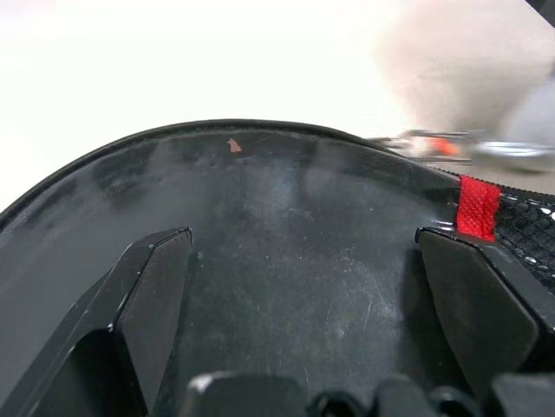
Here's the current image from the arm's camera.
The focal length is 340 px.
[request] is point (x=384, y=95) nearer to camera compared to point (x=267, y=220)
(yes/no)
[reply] no
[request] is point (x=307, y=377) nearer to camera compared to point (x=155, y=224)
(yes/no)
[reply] yes
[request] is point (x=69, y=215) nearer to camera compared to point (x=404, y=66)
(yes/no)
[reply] yes
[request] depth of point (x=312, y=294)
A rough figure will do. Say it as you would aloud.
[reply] four inches
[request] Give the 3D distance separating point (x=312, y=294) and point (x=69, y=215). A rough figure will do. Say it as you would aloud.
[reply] three inches
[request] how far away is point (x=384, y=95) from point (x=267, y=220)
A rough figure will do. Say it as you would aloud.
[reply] four inches
